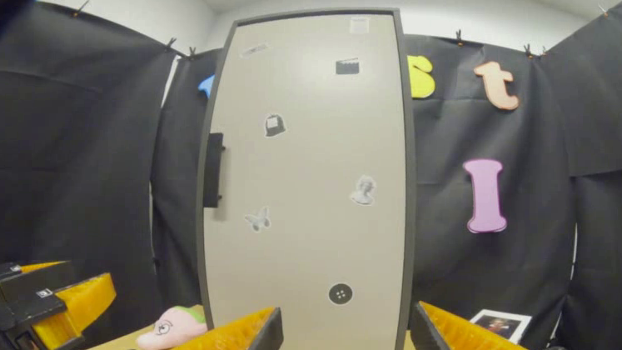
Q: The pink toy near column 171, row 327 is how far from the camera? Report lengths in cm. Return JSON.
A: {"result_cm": 57.2}
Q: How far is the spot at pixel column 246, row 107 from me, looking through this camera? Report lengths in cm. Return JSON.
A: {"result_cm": 49.5}
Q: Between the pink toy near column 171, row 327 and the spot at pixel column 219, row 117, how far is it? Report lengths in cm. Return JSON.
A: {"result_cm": 65.6}
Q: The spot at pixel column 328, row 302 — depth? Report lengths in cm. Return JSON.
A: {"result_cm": 40.6}
